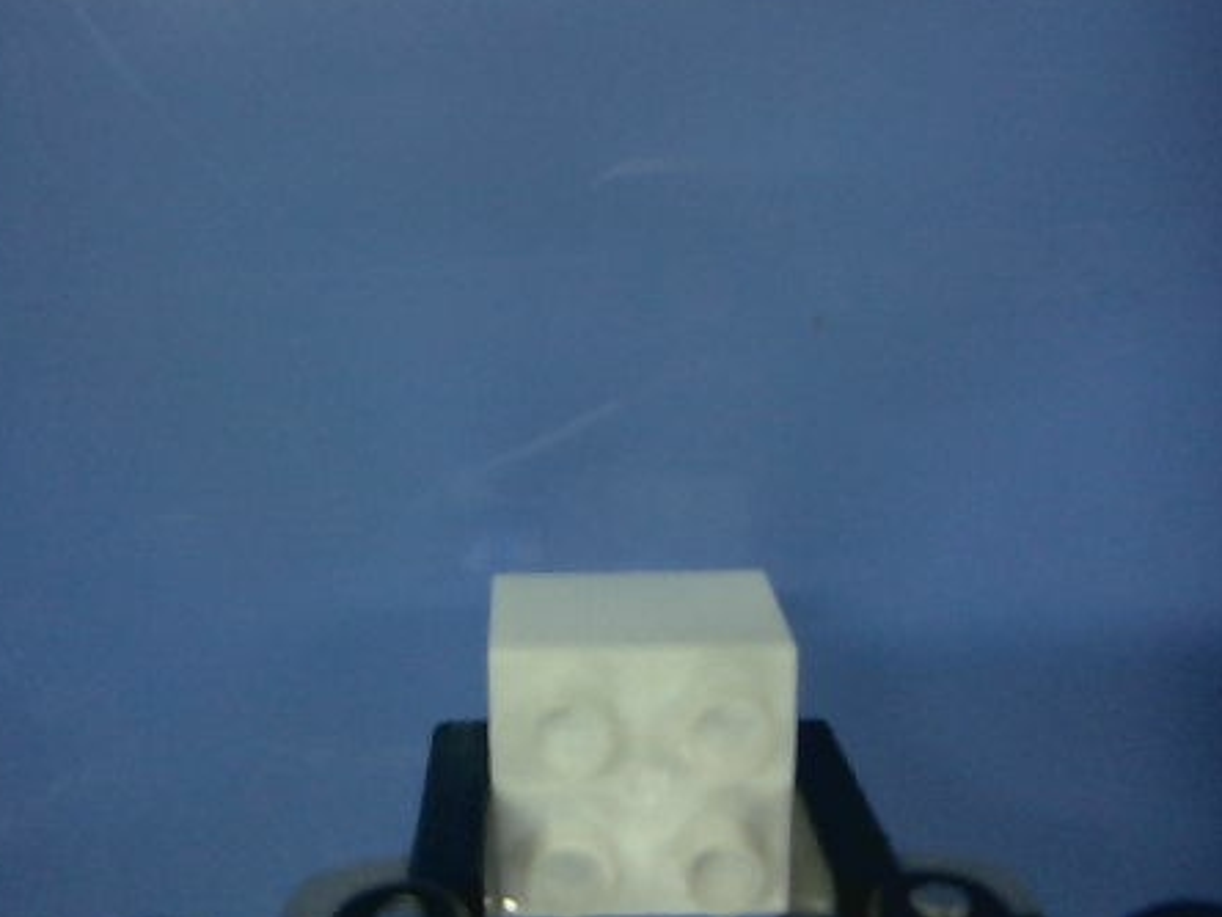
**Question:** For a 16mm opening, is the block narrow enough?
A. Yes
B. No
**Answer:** B

